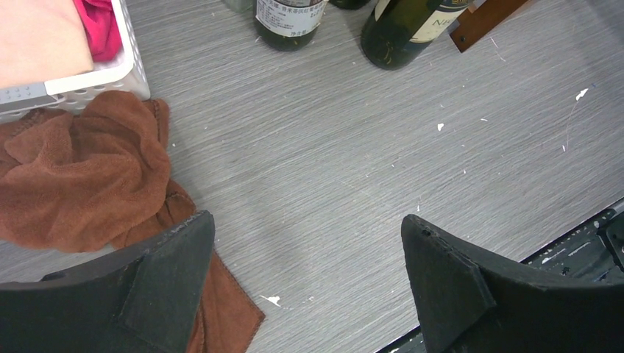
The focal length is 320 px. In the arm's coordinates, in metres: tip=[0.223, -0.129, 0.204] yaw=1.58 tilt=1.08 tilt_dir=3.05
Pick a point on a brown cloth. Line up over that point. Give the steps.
Brown cloth: pixel (92, 195)
Where the gripper would land: (274, 229)
Offset right in the image ≈ -0.148 m
Offset up in the image ≈ 0.022 m
Image right, in the arm's axes = (cos(yaw), sin(yaw)) = (cos(1.58), sin(1.58)) = (-0.009, 1.000)
Image up, in the arm's axes = (-sin(yaw), cos(yaw)) = (-1.000, -0.009)
Move = offset right * image right + offset up * image up = -0.148 * (-0.009, 1.000) + 0.022 * (-1.000, -0.009) = (-0.021, -0.148) m
New position = tip + move = (0.223, -0.129) + (-0.021, -0.148) = (0.202, -0.277) m
Distance to move = sqrt((-0.021)^2 + (-0.148)^2) = 0.149 m
Lined up before the move (within 0.02 m)? 0.149 >= 0.02, so no
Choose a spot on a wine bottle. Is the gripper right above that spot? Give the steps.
Wine bottle: pixel (287, 18)
Where the gripper would land: (274, 229)
Offset right in the image ≈ 0.001 m
Offset up in the image ≈ 0.196 m
Image right, in the arm's axes = (cos(yaw), sin(yaw)) = (cos(1.58), sin(1.58)) = (-0.009, 1.000)
Image up, in the arm's axes = (-sin(yaw), cos(yaw)) = (-1.000, -0.009)
Move = offset right * image right + offset up * image up = 0.001 * (-0.009, 1.000) + 0.196 * (-1.000, -0.009) = (-0.196, -0.001) m
New position = tip + move = (0.223, -0.129) + (-0.196, -0.001) = (0.027, -0.130) m
Distance to move = sqrt((-0.196)^2 + (-0.001)^2) = 0.196 m
Lined up (within 0.02 m)? 0.196 >= 0.02, so no
